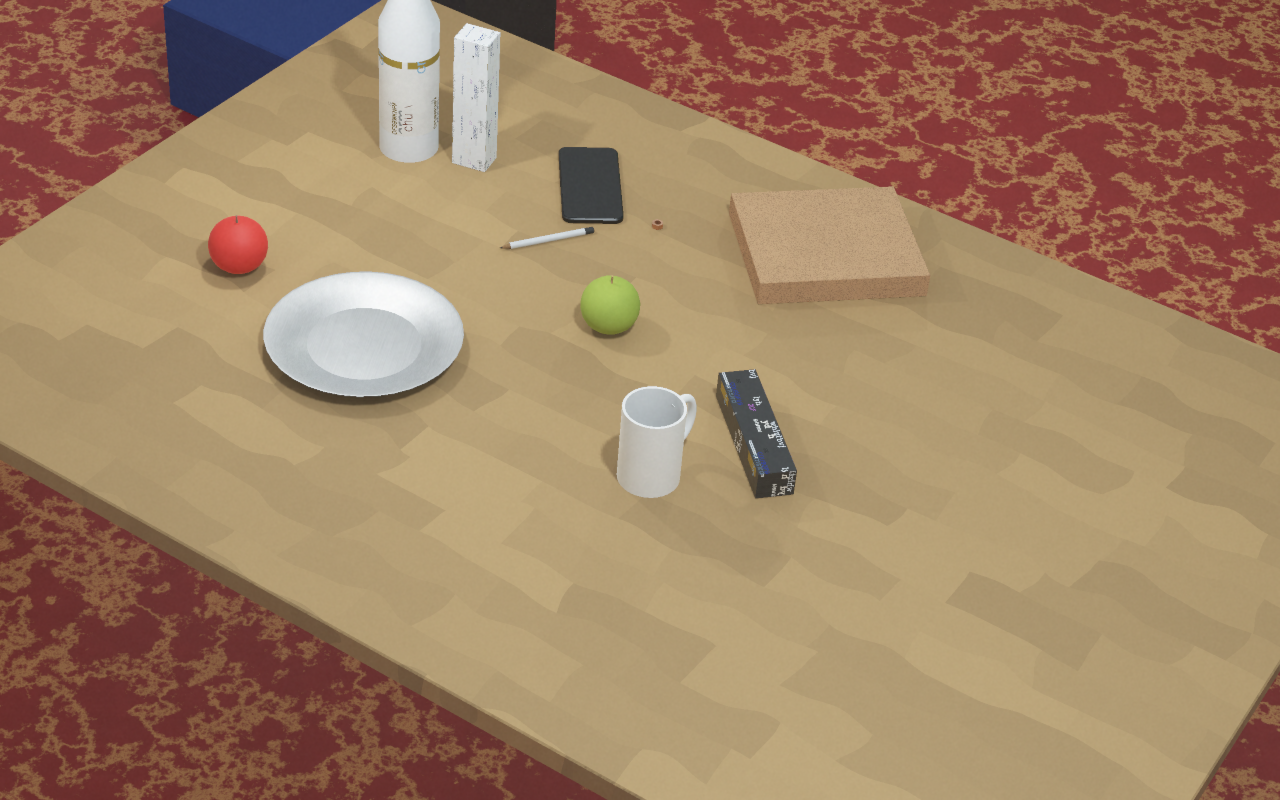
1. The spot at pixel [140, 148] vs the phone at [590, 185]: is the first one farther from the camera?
Yes
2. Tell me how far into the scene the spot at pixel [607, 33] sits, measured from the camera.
Around 4.71 metres
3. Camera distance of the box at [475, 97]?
Around 2.94 metres
